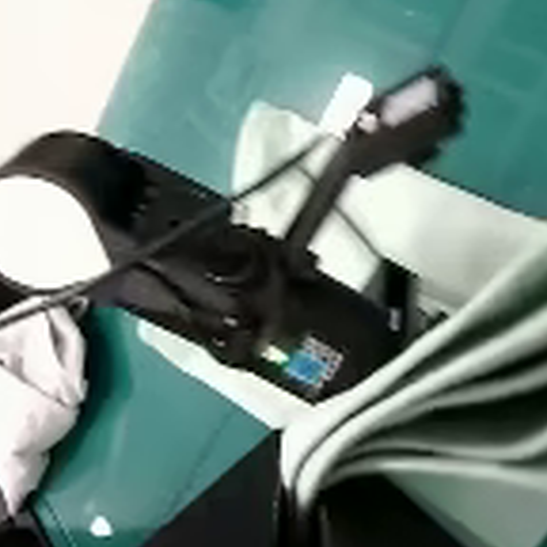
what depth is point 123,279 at About 14.9 inches.
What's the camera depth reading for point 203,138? About 29.0 inches.
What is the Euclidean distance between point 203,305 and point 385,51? About 11.8 inches.
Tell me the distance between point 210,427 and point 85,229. About 12.1 inches.
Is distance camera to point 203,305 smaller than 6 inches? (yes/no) No.
